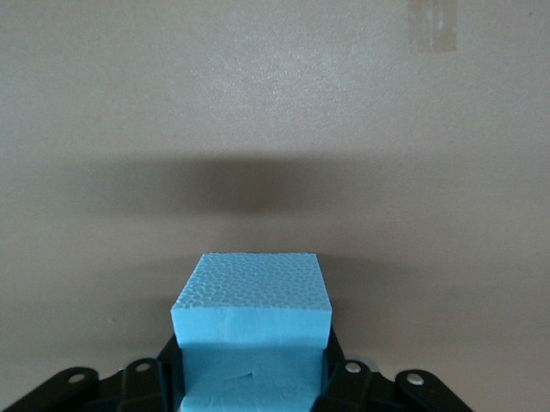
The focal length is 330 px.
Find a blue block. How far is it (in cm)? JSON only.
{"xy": [253, 312], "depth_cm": 12.4}
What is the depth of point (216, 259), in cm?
16.7
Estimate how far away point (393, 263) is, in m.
0.18
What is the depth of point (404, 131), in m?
0.16
